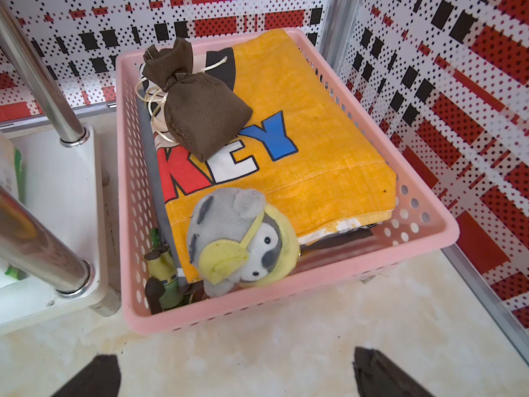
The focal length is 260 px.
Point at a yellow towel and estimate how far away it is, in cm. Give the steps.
Pixel: (300, 154)
Edge pixels: (161, 179), (348, 119)
Apparent size = √((348 − 161)² + (179 − 119)²) = 196 px
True size ≈ 20.3 cm
Depth = focal length × true size ÷ apparent size = 260 × 20.3 ÷ 196 = 26.9 cm
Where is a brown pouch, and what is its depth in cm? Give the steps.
Pixel: (206, 114)
Edge pixels: (164, 118), (209, 75)
Apparent size = √((209 − 164)² + (118 − 75)²) = 62 px
True size ≈ 6.0 cm
Depth = focal length × true size ÷ apparent size = 260 × 6.0 ÷ 62 = 25.2 cm
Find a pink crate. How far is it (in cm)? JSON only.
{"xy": [418, 205], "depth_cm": 23.4}
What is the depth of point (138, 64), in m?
0.345
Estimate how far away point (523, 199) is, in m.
0.264
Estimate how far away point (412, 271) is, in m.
0.272
